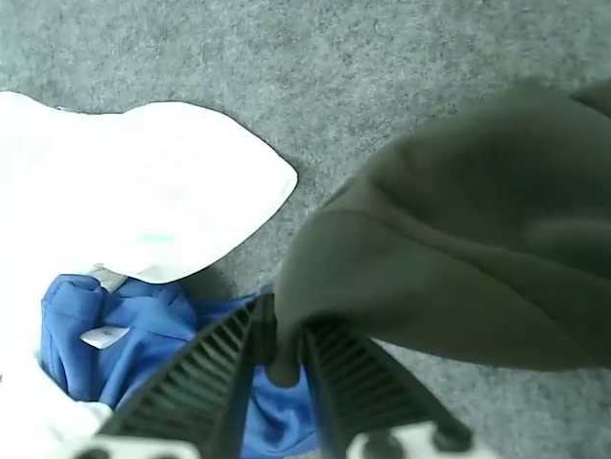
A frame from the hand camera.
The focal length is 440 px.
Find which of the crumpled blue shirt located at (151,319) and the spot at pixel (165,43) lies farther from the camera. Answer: spot at pixel (165,43)
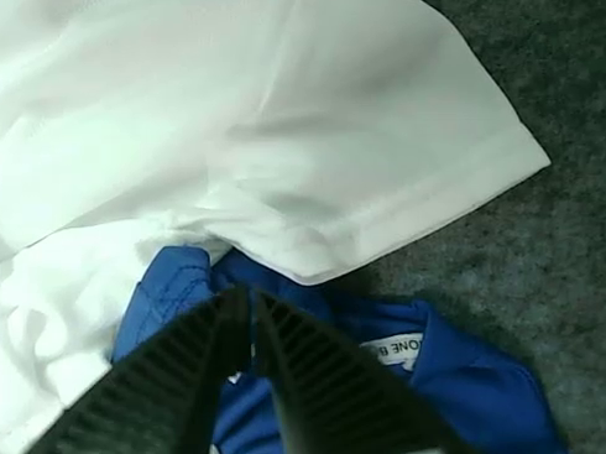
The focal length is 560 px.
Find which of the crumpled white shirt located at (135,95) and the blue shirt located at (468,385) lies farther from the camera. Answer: blue shirt
